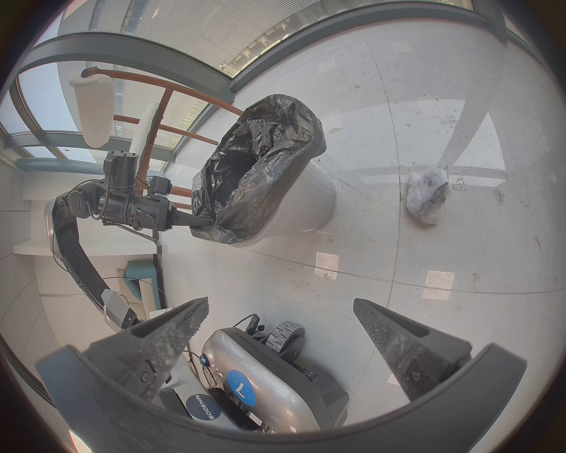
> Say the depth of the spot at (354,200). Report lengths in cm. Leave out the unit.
36.0
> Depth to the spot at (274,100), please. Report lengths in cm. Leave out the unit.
18.4
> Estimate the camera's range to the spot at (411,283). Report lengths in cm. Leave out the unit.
26.7
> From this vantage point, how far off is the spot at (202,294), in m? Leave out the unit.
0.954
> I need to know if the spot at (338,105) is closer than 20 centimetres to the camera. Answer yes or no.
no
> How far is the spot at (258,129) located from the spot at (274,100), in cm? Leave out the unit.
5.3
